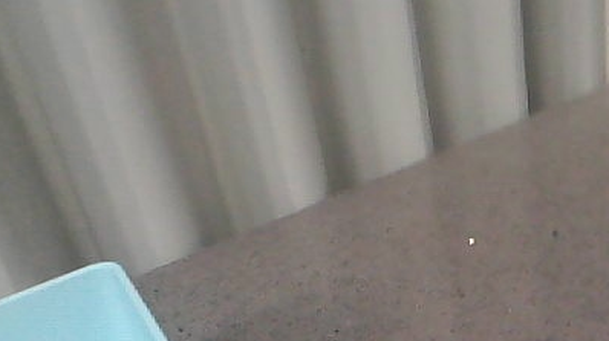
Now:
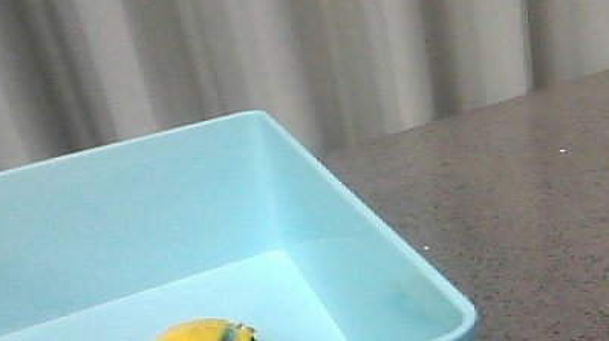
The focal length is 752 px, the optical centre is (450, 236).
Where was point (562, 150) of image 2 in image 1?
[471, 240]
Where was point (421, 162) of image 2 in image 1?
[316, 261]
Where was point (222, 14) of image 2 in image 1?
[67, 104]
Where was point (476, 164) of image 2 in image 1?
[378, 262]
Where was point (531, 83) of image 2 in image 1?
[431, 144]
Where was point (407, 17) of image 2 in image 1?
[290, 90]
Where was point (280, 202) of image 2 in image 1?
out of view
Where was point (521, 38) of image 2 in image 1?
[417, 101]
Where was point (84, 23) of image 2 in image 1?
out of view
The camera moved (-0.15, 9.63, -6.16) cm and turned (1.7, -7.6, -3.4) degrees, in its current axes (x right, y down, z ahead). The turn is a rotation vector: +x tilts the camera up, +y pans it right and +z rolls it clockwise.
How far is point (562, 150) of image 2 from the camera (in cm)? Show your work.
Same point in image 1: (471, 240)
Lens distortion: small
Corrected for the turn = (471, 240) rotated by (-1.7, 7.6, 3.4) degrees = (571, 267)
Shift in y = 267 − 150 = 117 px
Pixels from centre = 267 − 236 = 31 px
Depth = (focal length × move down − pixels from centre × move ahead) ÷ shift = (752 × 9.63 − 31 × (-6.16)) ÷ 117 = (7241.76 − (-190.96)) ÷ 117 = 7432.72 ÷ 117 = 63.5 cm
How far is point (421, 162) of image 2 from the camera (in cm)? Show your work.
Same point in image 1: (316, 261)
Lens distortion: small
Corrected for the turn = (316, 261) rotated by (-1.7, 7.6, 3.4) degrees = (415, 278)
Shift in y = 278 − 162 = 116 px
Pixels from centre = 278 − 236 = 42 px
Depth = (focal length × move down − pixels from centre × move ahead) ÷ shift = (752 × 9.63 − 42 × (-6.16)) ÷ 116 = (7241.76 − (-258.72)) ÷ 116 = 7500.48 ÷ 116 = 64.7 cm
